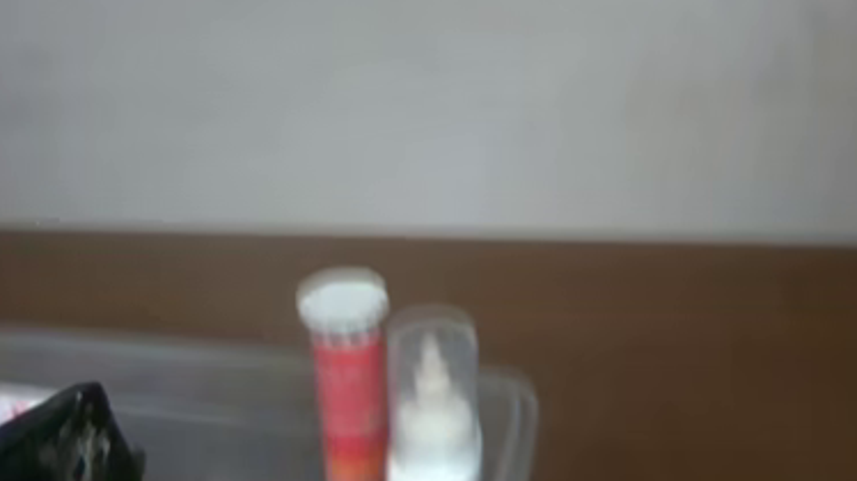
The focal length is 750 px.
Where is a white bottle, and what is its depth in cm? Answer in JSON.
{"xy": [436, 454], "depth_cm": 24.5}
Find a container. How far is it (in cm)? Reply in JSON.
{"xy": [211, 401], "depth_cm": 33.7}
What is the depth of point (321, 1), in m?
0.630
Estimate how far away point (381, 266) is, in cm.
61.9
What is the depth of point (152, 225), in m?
0.732
